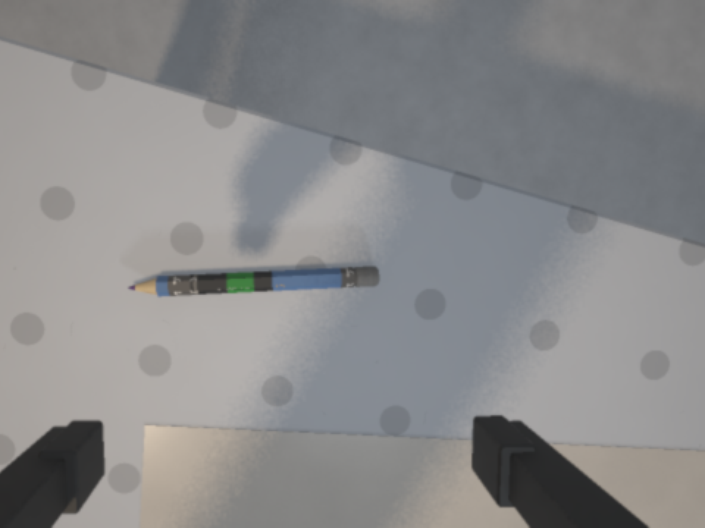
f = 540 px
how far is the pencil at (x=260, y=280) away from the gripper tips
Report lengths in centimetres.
11.1 cm
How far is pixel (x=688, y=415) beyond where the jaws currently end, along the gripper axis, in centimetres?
12.4 cm
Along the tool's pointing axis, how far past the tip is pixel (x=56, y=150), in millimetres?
112 mm
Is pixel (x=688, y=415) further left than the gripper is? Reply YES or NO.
NO
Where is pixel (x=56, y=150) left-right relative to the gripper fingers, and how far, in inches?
3.9 in left
